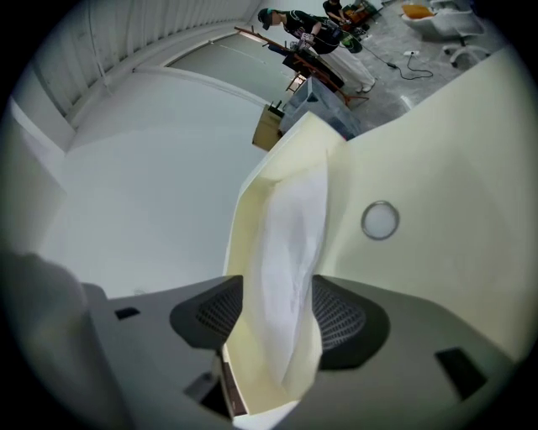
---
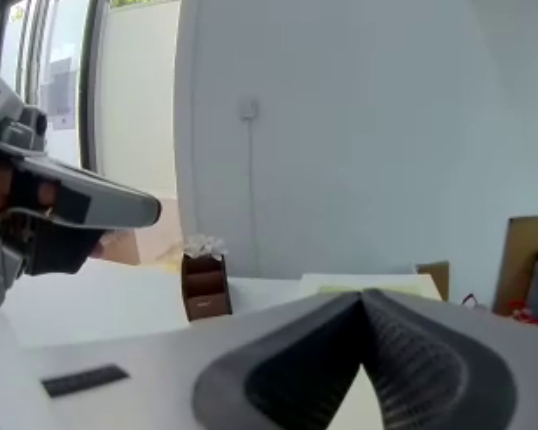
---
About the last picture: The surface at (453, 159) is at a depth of 101 cm.
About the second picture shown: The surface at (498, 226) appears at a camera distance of 105 cm.
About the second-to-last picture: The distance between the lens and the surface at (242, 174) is 97 cm.
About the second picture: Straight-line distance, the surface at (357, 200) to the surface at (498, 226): 80 cm.
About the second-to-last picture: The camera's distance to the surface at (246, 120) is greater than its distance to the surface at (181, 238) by 38 cm.
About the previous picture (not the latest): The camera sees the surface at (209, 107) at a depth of 90 cm.
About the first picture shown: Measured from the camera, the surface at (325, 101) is 81 cm away.
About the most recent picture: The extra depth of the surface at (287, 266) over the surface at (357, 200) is 19 cm.
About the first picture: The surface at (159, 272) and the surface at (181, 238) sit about 27 cm from each other.
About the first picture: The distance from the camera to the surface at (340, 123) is 89 cm.
